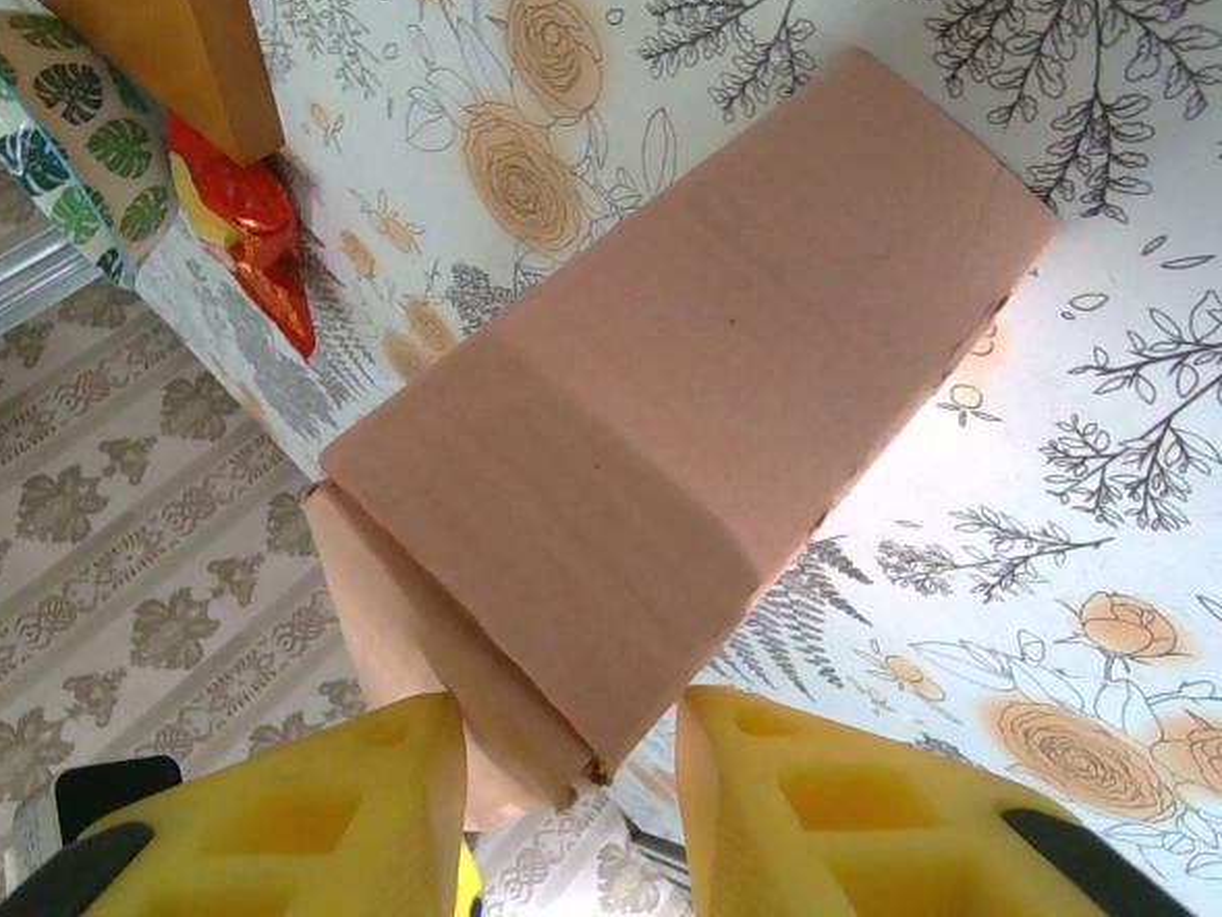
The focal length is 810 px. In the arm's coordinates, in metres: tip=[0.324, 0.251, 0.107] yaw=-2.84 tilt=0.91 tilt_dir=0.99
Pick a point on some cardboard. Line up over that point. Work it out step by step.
Cardboard: pixel (592, 482)
Going straight down, the gripper lands at: (574, 727)
Error right in the image ≈ -0.013 m (as if seen from straight overhead; perspective puts the point's pixel right of the landing spot)
Error up in the image ≈ 0.020 m
Image right, in the arm's axes = (cos(yaw), sin(yaw)) = (cos(-2.84), sin(-2.84)) = (-0.955, -0.297)
Image up, in the arm's axes = (-sin(yaw), cos(yaw)) = (0.297, -0.955)
Move = error right * image right + error up * image up = -0.013 * (-0.955, -0.297) + 0.020 * (0.297, -0.955) = (0.018, -0.015) m
New position = tip + move = (0.324, 0.251) + (0.018, -0.015) = (0.342, 0.236) m
Distance to move = sqrt(0.018^2 + (-0.015)^2) = 0.023 m
Lined up before moving (within 0.02 m)? 0.023 >= 0.02, so no
